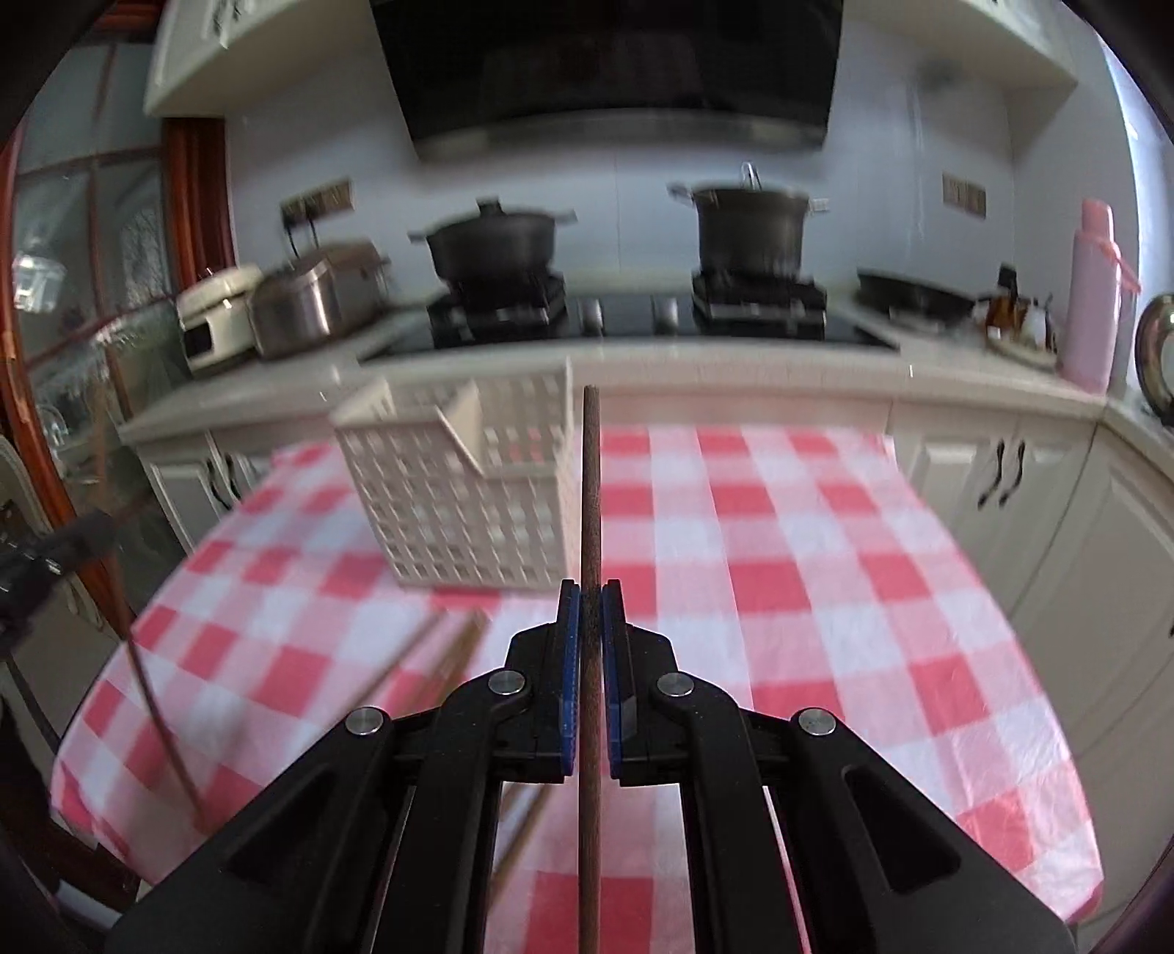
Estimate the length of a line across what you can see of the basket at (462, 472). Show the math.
Real size ≈ 15.1 cm
Edge pixels: (450, 383), (462, 586)
Apparent size = √((462 − 450)² + (586 − 383)²) = 203 px
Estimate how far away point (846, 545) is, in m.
0.339
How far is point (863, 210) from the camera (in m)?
0.821
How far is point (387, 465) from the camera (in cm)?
26.9
